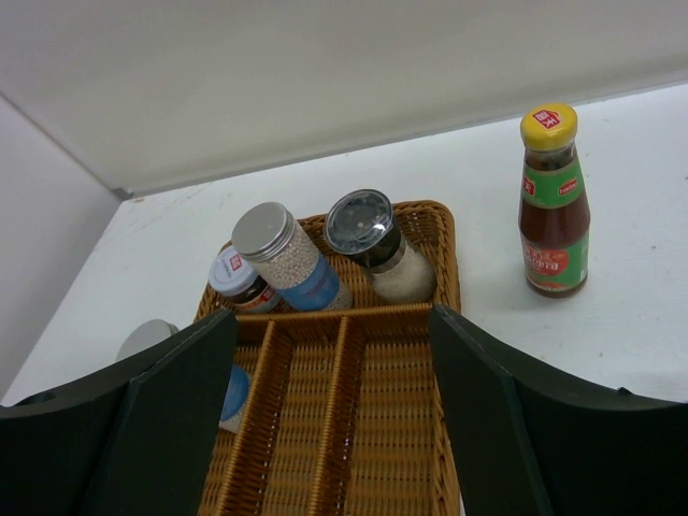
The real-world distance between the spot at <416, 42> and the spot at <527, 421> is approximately 54.1 centimetres.
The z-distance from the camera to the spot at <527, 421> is 6.9 centimetres.
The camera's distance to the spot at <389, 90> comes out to 58.3 centimetres.
